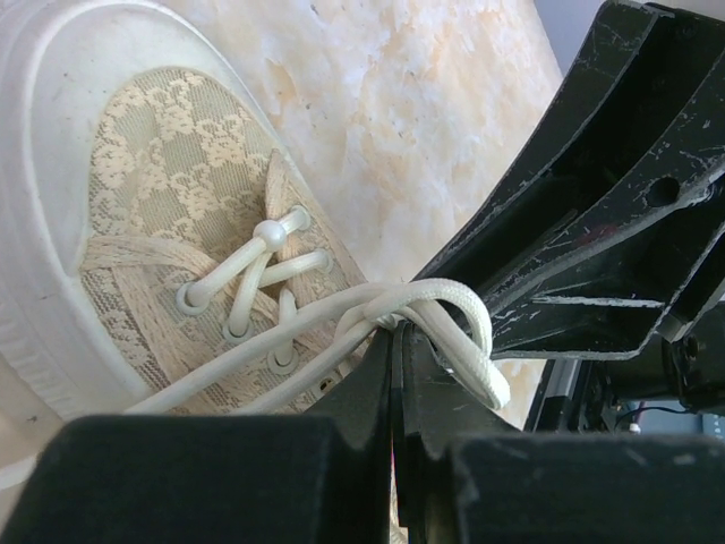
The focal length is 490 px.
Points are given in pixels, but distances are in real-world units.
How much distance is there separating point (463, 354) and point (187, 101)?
0.347 feet

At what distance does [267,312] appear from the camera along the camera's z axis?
5.69 inches

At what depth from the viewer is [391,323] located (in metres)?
0.133

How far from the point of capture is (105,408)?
5.16 inches

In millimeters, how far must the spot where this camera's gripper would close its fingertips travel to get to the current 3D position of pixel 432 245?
164

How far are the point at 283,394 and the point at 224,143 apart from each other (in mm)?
80

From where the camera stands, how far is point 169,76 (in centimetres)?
14.0

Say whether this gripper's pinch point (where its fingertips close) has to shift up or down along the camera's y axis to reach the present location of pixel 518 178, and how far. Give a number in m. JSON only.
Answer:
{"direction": "up", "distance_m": 0.049}

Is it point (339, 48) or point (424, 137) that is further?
point (424, 137)

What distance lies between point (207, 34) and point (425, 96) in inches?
6.33

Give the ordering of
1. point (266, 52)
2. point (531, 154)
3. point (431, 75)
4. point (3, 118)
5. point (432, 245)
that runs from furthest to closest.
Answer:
point (431, 75)
point (432, 245)
point (266, 52)
point (531, 154)
point (3, 118)

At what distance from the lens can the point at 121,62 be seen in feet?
0.423

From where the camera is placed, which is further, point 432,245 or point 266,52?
point 432,245

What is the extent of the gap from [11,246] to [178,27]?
7.4 cm

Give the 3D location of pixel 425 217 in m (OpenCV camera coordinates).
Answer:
(0.040, -0.034, 0.305)

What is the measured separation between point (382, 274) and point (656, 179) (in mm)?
158

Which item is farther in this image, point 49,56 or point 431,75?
point 431,75

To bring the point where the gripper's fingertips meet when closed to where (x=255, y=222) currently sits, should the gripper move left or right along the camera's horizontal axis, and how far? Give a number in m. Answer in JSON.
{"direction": "left", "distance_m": 0.049}

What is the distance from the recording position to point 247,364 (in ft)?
0.452

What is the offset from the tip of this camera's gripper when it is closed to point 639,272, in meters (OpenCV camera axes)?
(0.080, -0.019, 0.006)

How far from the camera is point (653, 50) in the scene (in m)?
0.139

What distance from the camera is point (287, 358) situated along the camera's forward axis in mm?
147

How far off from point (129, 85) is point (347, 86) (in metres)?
0.161

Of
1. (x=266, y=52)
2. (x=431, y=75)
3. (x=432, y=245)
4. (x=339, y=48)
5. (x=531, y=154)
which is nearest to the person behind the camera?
(x=531, y=154)

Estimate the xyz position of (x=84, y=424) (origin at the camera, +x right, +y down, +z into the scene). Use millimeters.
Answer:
(-19, 11, 35)

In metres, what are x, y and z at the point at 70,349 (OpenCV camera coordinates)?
(-0.070, 0.019, 0.123)

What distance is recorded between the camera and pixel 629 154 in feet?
0.488
